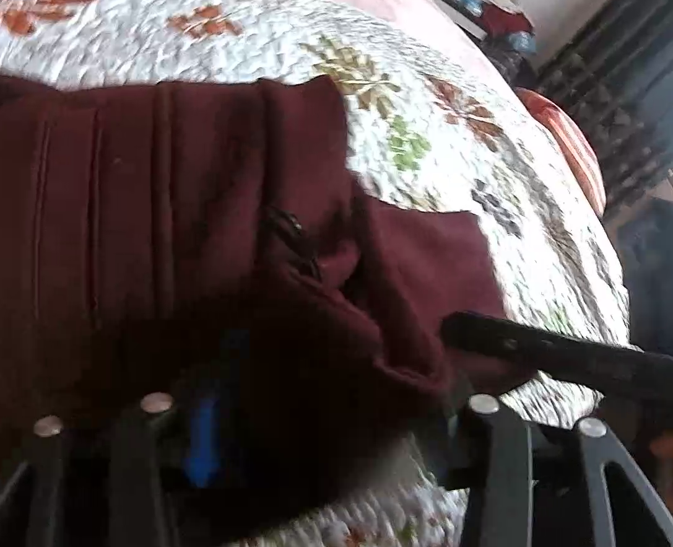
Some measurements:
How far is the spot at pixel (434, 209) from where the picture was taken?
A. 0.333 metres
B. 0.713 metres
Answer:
A. 0.333 metres
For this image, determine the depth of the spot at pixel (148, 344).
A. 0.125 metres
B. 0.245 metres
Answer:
A. 0.125 metres
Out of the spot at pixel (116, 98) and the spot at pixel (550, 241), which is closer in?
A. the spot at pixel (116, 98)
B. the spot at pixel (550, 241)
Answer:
A. the spot at pixel (116, 98)
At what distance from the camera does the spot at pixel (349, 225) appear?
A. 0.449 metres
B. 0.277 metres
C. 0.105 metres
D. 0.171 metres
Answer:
D. 0.171 metres
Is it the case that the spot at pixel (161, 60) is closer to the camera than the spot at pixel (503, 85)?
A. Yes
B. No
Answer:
A. Yes
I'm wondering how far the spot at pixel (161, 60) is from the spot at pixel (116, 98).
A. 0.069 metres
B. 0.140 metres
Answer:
B. 0.140 metres
